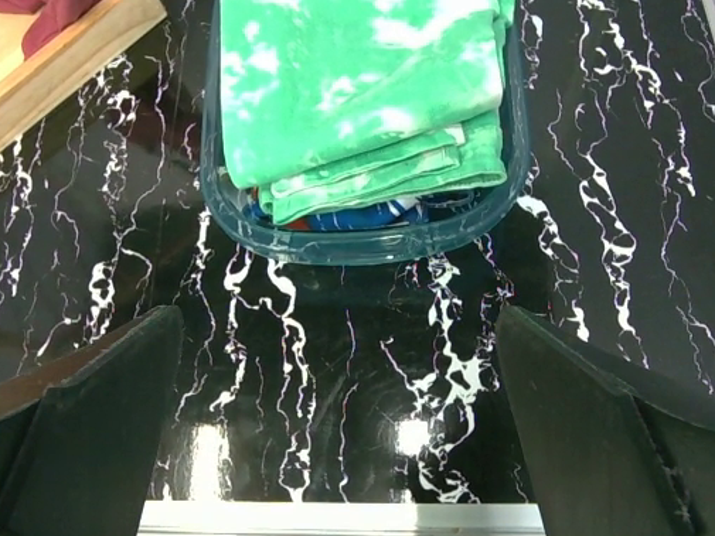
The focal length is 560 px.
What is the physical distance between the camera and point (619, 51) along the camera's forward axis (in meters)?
0.504

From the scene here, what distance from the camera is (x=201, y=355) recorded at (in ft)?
1.540

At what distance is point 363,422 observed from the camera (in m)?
0.437

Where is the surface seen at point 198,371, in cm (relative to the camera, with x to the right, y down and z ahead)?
(-13.3, 8.7, 46.6)

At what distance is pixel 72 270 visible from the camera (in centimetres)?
51.0

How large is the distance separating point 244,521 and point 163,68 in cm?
44.4

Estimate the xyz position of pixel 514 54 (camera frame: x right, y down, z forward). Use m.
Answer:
(0.121, -0.165, 0.422)

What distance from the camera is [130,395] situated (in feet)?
0.374

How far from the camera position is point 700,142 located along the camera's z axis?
468 millimetres

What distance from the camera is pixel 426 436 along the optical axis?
427mm

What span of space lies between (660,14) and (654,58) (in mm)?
50

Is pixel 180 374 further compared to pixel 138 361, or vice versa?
pixel 180 374

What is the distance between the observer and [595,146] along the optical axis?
47.9 centimetres

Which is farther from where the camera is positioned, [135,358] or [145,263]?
[145,263]

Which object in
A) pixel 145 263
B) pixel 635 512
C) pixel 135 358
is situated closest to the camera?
pixel 635 512

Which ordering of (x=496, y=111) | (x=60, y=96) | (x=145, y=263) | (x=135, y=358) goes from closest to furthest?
1. (x=135, y=358)
2. (x=496, y=111)
3. (x=145, y=263)
4. (x=60, y=96)

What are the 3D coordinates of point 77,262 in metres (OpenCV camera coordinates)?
(-0.264, -0.005, 0.512)

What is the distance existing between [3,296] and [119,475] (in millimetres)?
494

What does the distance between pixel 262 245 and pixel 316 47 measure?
167 mm

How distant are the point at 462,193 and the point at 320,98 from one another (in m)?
0.126

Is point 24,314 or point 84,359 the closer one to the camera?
point 84,359

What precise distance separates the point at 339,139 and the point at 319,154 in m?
0.018

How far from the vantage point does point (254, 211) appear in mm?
425
